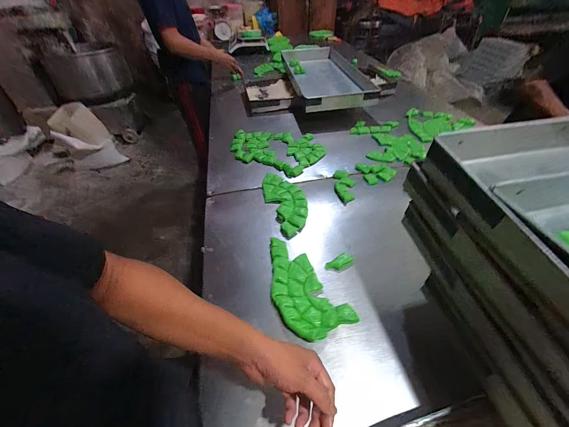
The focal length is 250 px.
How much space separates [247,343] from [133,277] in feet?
0.574

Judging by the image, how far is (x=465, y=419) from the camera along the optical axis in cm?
40.7

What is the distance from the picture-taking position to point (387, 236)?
0.682 meters

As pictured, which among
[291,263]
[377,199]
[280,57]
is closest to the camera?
[291,263]

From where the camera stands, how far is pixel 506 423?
39.3 cm

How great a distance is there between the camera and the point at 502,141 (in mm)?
471

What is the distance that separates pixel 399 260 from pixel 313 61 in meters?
1.795

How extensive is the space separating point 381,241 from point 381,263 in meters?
0.068

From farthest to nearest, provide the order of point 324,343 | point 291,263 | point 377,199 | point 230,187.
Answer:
point 230,187 > point 377,199 > point 291,263 > point 324,343

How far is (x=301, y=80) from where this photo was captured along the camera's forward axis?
1.541m

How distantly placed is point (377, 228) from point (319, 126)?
77.8 centimetres

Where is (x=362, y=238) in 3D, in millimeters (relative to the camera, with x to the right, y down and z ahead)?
(215, 70, 693)

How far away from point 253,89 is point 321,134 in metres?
0.708

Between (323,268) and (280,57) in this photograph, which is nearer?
(323,268)

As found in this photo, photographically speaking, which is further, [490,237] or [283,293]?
[283,293]

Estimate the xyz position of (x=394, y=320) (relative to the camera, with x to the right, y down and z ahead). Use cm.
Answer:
(23.7, 23.1, 54.9)

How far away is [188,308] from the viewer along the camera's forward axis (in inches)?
13.51

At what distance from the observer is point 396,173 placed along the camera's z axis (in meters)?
0.907

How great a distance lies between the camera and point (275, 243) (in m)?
0.668

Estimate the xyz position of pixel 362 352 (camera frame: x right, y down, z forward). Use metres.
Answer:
(0.156, 0.277, 0.504)

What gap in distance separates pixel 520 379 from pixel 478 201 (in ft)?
0.887

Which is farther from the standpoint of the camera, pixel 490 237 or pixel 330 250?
pixel 330 250

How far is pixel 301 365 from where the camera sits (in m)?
0.329
